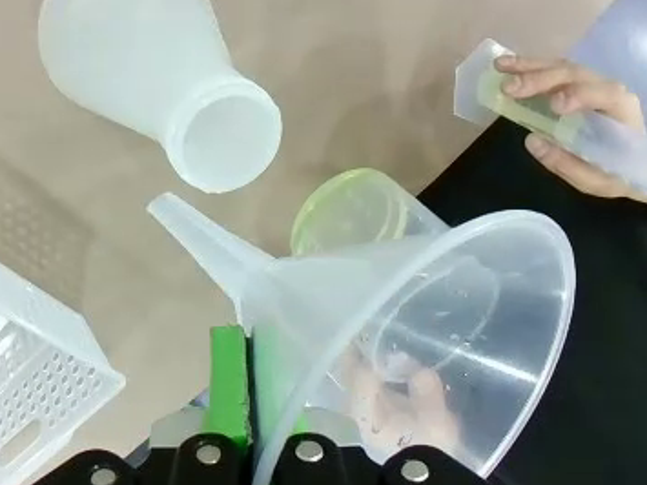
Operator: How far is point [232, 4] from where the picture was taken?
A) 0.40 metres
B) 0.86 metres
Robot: A
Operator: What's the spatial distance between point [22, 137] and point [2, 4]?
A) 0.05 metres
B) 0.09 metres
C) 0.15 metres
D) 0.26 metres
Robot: B
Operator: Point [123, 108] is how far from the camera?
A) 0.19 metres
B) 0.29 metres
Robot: B
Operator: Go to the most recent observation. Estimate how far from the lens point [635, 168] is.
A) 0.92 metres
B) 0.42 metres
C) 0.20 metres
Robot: B
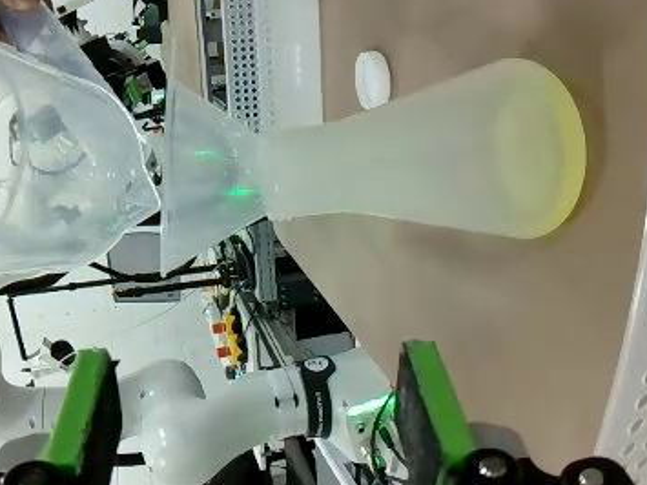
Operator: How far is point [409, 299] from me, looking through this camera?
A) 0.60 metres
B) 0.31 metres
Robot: A
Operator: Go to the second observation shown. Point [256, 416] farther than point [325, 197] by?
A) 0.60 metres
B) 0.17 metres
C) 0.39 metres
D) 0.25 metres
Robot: A
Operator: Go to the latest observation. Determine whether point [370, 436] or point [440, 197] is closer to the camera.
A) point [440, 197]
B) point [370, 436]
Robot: A
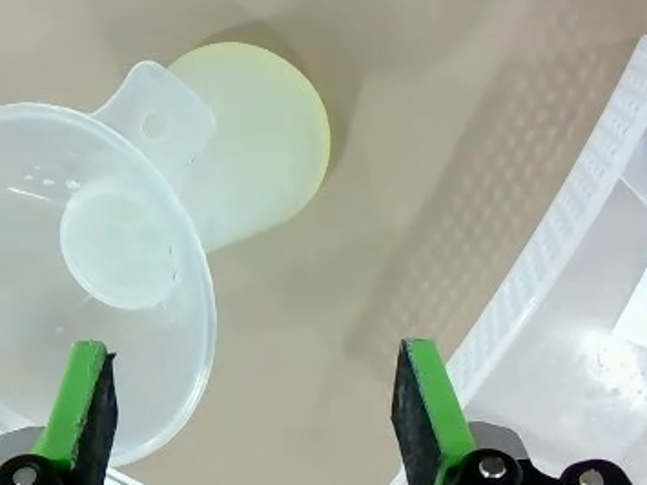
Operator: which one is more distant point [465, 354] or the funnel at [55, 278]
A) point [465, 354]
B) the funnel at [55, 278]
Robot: A
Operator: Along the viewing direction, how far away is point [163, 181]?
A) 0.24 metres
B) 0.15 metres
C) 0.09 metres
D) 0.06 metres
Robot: B
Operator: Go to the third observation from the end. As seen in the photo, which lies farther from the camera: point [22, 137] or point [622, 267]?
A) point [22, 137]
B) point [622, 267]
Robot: B
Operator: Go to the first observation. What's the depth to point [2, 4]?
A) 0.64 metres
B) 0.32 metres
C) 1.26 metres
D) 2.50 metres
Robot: B
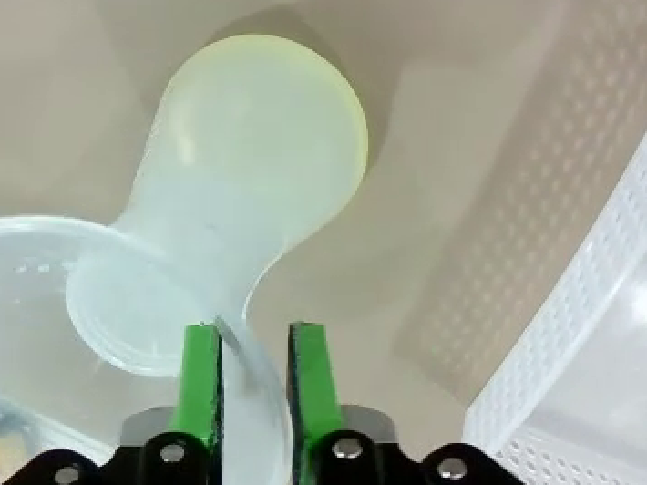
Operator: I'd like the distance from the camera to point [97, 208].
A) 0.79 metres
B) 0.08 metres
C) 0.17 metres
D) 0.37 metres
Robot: D
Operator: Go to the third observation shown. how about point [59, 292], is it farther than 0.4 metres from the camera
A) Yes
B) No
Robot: B
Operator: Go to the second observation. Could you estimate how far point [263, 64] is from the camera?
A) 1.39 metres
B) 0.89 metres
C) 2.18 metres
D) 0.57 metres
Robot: B
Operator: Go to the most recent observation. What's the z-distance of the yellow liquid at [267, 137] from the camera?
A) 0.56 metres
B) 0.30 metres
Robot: B
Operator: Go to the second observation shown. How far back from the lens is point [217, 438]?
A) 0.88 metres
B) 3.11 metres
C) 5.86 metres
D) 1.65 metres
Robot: A
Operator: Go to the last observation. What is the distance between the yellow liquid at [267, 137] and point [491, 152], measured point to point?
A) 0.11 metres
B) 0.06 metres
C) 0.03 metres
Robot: A
